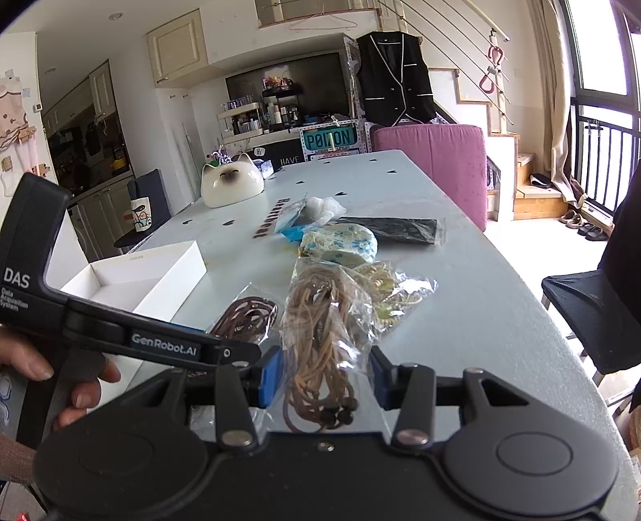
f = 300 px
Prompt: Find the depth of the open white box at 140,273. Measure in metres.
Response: About 0.434 metres from the camera.

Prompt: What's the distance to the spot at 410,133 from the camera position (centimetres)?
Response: Depth: 166.9 centimetres.

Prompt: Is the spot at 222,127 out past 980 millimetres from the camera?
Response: yep

